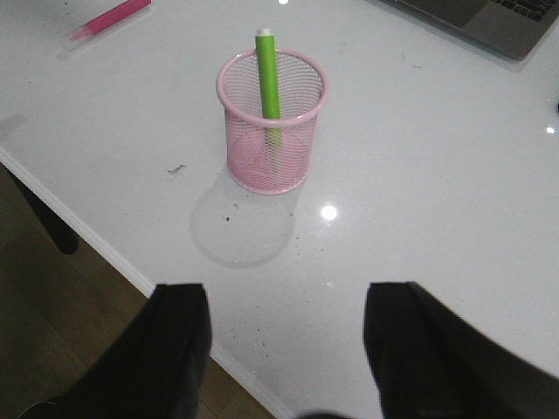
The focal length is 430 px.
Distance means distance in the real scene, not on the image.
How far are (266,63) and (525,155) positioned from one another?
0.951 feet

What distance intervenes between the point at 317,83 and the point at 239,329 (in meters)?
0.210

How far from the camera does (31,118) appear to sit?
444 millimetres

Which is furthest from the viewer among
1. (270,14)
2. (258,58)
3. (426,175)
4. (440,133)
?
(270,14)

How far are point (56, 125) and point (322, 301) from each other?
0.318 meters

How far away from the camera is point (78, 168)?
1.356 ft

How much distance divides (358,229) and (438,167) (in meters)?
0.116

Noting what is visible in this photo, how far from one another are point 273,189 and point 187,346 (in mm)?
313

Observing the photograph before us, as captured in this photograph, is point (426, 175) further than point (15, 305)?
No

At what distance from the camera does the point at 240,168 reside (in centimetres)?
38.7

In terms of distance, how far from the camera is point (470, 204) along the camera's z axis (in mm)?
412

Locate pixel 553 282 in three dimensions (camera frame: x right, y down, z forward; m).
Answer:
(0.237, 0.071, 0.373)

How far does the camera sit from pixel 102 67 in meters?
0.490

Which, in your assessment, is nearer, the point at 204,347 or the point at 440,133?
the point at 204,347

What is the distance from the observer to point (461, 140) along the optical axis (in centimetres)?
45.7

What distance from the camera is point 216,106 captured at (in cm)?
46.6

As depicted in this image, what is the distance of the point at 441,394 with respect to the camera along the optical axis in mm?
76

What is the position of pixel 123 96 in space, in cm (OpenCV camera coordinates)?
(-16.6, -11.1, 46.7)

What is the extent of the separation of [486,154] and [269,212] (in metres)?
0.236

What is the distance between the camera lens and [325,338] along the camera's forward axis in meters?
0.337

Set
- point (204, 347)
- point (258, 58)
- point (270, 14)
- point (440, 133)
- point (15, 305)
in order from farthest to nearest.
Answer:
point (15, 305) → point (270, 14) → point (440, 133) → point (258, 58) → point (204, 347)

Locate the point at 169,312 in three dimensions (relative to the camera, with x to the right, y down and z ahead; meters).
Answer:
(-0.025, 0.026, 0.100)

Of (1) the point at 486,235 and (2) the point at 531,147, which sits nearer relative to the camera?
(1) the point at 486,235
